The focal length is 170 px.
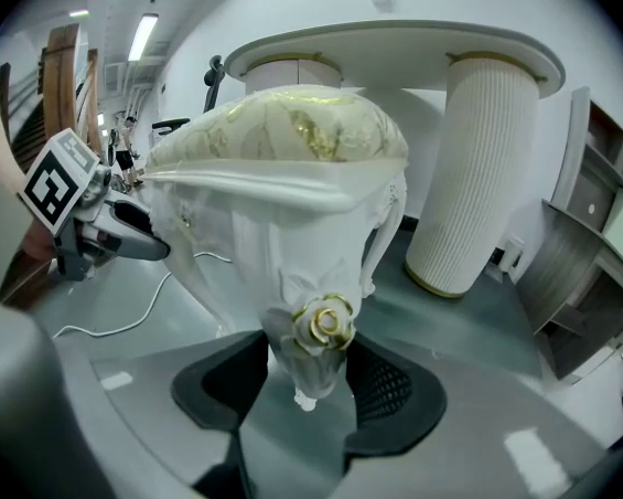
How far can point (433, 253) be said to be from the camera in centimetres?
48.1

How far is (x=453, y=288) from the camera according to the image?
455 millimetres

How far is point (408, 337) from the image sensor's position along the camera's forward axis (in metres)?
0.39

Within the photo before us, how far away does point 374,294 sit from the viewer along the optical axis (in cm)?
52.7

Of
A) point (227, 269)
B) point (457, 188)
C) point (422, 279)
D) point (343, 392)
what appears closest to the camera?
point (343, 392)

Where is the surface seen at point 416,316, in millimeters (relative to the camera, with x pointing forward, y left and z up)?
(447, -324, -205)

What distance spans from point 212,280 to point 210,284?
0.059 feet

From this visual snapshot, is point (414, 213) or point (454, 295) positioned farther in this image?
point (414, 213)

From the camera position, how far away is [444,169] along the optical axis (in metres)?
0.39

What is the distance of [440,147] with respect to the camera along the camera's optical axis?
1.334ft

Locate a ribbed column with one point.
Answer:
[472, 173]

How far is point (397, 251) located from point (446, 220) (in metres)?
0.33

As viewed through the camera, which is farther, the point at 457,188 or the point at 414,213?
the point at 414,213

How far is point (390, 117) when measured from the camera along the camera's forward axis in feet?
2.19

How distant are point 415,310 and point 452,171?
1.406 ft

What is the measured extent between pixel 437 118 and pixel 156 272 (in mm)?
1423

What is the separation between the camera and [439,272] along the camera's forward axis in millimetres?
472

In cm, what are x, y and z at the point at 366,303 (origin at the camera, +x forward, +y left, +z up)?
(49.7, -17.4, -16.8)
